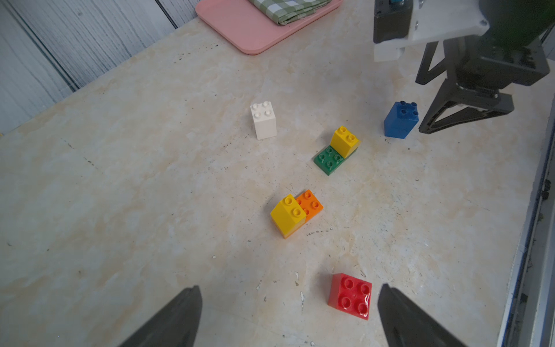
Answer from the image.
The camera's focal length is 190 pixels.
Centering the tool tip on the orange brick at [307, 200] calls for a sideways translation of 32 millimeters right.
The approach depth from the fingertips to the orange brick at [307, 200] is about 153 millimeters.
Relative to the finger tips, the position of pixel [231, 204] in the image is higher.
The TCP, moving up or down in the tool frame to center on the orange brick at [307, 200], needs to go 48 millimeters down.
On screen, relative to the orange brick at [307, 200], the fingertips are lower.
